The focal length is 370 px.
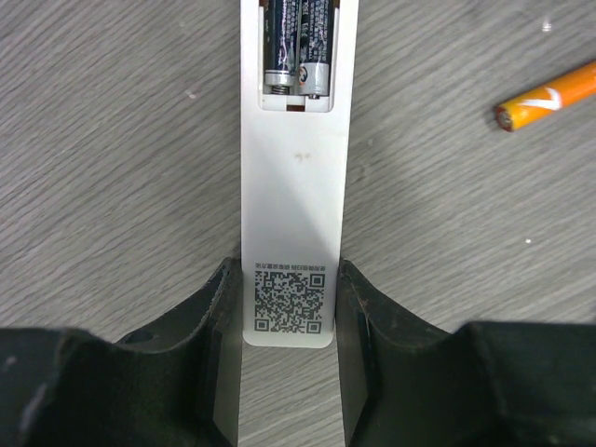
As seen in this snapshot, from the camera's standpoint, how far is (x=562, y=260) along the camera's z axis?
5.74 inches

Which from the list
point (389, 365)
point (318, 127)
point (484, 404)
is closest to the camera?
point (484, 404)

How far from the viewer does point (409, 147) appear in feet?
0.449

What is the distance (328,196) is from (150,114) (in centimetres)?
7.5

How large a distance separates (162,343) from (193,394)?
0.44 inches

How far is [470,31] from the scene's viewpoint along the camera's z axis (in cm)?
12.5

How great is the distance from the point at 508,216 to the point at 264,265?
9.7cm

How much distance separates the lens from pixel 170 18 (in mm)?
128

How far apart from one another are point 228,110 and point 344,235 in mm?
65

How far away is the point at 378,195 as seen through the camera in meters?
0.142

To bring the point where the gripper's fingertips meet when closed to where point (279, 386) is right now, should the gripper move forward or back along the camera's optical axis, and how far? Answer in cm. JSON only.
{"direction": "forward", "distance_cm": 1.9}

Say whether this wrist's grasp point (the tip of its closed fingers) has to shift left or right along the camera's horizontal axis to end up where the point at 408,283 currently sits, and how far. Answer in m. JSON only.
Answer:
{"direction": "right", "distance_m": 0.049}

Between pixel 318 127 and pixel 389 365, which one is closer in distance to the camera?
pixel 389 365

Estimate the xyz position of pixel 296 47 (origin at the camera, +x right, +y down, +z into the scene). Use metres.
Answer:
(-0.001, -0.055, 0.112)

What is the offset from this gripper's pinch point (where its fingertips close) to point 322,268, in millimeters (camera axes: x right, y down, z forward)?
(12, -3, -22)

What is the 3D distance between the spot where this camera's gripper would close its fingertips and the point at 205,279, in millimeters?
37

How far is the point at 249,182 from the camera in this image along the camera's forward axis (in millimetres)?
121

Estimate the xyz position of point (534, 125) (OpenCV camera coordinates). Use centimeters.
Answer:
(8.6, -3.7, 13.2)

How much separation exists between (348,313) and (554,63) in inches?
4.48

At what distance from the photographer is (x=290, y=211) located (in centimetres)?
12.3

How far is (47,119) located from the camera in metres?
0.140

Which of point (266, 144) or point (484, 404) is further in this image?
point (266, 144)

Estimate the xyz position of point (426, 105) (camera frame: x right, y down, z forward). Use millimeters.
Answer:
(46, -44, 132)

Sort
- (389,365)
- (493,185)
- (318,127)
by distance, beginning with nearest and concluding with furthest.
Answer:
(389,365), (318,127), (493,185)

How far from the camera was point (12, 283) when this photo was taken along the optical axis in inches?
6.29

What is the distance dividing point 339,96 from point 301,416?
14.4 centimetres

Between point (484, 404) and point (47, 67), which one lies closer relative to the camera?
point (484, 404)
